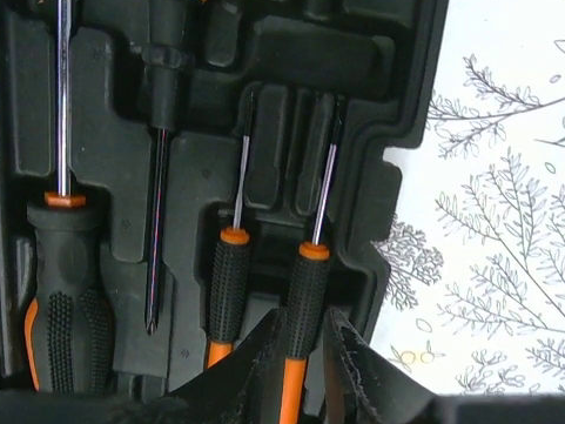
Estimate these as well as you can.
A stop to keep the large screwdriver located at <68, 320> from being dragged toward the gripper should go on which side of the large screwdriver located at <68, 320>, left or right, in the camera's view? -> right
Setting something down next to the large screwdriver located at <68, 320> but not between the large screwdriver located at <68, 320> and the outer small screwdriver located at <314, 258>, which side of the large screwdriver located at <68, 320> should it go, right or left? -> left
